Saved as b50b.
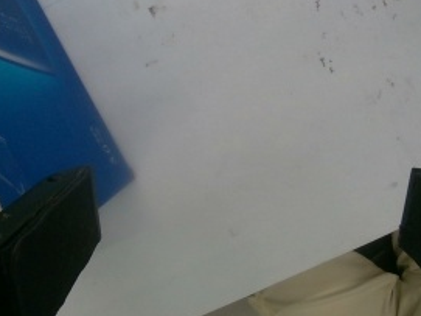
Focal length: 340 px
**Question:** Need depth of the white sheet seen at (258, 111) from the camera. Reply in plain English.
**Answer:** Maybe 11.0 inches.

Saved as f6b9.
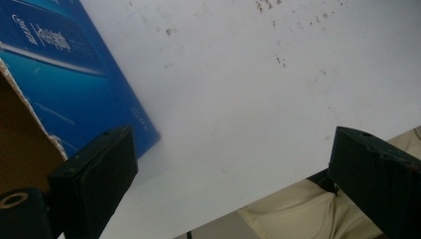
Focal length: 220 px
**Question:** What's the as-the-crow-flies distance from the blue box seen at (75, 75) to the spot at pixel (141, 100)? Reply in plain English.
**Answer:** About 4.3 inches.

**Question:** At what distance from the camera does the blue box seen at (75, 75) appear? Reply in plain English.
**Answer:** Around 7.1 inches.

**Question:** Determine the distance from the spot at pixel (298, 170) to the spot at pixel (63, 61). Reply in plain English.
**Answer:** Around 11.6 inches, point to point.

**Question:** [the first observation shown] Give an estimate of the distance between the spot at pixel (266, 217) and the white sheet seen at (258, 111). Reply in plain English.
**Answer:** They're about 3.6 inches apart.

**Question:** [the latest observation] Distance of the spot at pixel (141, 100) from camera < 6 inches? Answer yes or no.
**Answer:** no

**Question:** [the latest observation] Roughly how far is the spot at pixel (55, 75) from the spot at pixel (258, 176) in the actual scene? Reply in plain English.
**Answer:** About 10.1 inches apart.

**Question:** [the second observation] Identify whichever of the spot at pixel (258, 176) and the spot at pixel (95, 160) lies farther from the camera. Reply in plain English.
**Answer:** The spot at pixel (258, 176) is the more distant one.

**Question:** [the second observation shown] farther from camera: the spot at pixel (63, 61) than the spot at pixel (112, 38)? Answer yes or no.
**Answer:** no

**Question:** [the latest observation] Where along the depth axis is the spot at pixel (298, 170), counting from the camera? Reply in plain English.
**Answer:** Looks like 11.6 inches.

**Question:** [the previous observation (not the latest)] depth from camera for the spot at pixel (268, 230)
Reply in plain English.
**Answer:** 11.6 inches, roughly.

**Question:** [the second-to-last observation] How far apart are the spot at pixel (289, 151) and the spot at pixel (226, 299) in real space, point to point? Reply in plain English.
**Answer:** My estimate is 5.7 inches.

